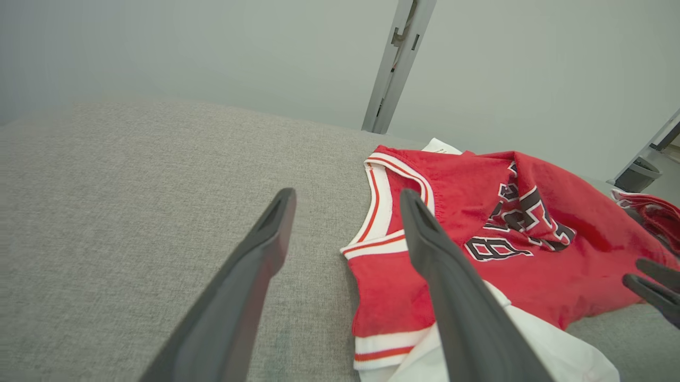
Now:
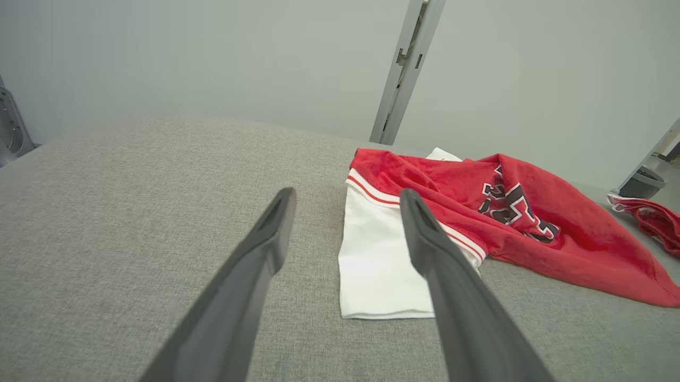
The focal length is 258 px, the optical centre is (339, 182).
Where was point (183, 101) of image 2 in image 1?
[159, 84]
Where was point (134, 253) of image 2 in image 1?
[69, 273]
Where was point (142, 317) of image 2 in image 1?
[72, 357]
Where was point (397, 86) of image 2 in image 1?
[392, 69]
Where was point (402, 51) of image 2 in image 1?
[398, 30]
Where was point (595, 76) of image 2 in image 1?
[599, 62]
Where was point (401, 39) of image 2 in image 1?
[396, 18]
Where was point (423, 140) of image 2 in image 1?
[419, 130]
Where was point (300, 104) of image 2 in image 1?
[288, 88]
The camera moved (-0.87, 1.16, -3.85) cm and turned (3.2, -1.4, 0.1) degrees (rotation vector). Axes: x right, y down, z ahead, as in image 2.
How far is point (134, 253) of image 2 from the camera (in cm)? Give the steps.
In image 1: (69, 273)
Lens distortion: too large to triangulate
Depth ≈ 19.1 cm
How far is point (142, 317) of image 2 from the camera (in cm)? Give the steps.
In image 1: (72, 357)
Lens distortion: too large to triangulate
Depth ≈ 16.0 cm
